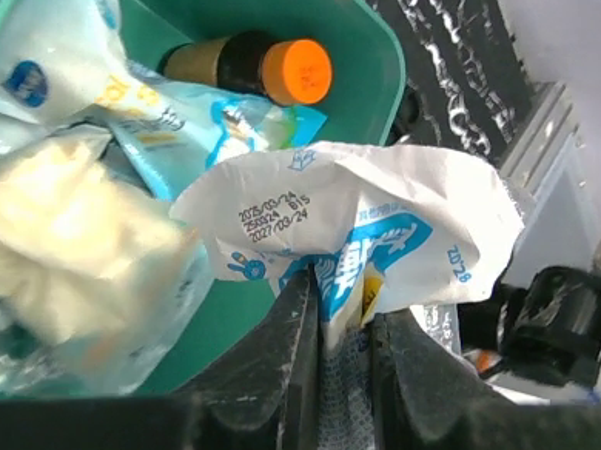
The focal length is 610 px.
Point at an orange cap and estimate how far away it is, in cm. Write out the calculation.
Position in the image: (295, 70)
Opposite edges: (261, 74), (331, 70)
Apparent size = sqrt((331 - 261)^2 + (74 - 70)^2) = 70 px
True size: about 3.2 cm
Distance = focal length * true size / apparent size = 610 * 3.2 / 70 = 27.9 cm
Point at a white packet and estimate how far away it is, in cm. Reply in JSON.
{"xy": [401, 225], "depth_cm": 11.0}
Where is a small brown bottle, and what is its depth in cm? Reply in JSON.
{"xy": [250, 62], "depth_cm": 27.4}
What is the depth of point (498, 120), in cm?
58.4
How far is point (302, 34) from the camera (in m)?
0.29
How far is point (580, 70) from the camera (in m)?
0.64
